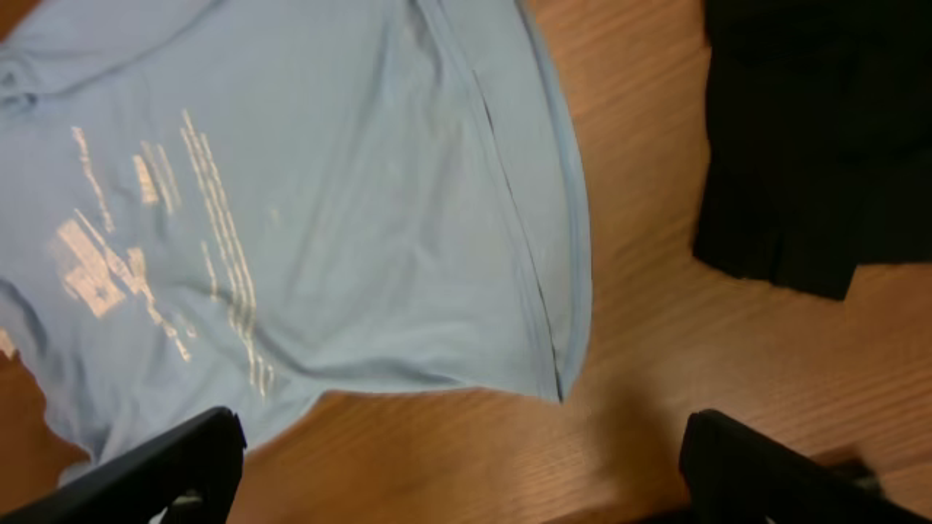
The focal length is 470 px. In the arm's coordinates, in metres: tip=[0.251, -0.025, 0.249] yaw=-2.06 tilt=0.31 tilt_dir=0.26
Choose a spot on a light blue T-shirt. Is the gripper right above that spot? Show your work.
Light blue T-shirt: pixel (296, 216)
Where the gripper would land: (539, 237)
Error right in the image ≈ -0.198 m
Error up in the image ≈ 0.009 m
Image right, in the arm's axes = (cos(yaw), sin(yaw)) = (cos(-2.06), sin(-2.06)) = (-0.470, -0.883)
Image up, in the arm's axes = (-sin(yaw), cos(yaw)) = (0.883, -0.470)
Move = error right * image right + error up * image up = -0.198 * (-0.470, -0.883) + 0.009 * (0.883, -0.470) = (0.101, 0.171) m
Goal = tip + move = (0.251, -0.025) + (0.101, 0.171) = (0.352, 0.146) m
Distance to move = sqrt(0.101^2 + 0.171^2) = 0.199 m
Lined up (within 0.02 m)? 0.199 >= 0.02, so no
